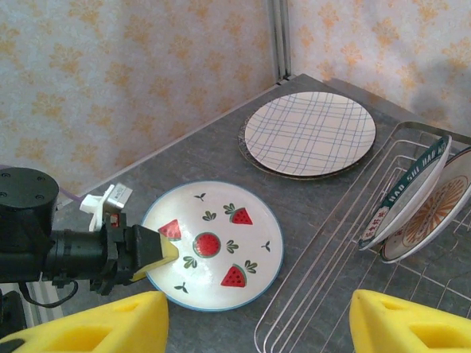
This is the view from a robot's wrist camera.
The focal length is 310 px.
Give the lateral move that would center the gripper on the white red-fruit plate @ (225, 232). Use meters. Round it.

0.05 m to the left to line up with the white red-fruit plate @ (225, 232).

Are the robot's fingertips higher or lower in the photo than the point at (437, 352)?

In the photo, the robot's fingertips appear higher than the point at (437, 352).

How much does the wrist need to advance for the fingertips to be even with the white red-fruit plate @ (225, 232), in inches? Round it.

Still 13 in.

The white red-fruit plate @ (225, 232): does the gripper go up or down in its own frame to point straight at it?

For pointing at the white red-fruit plate @ (225, 232), the required vertical shift in the gripper's frame is down.

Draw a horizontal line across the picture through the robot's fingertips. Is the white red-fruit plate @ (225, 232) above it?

Yes.

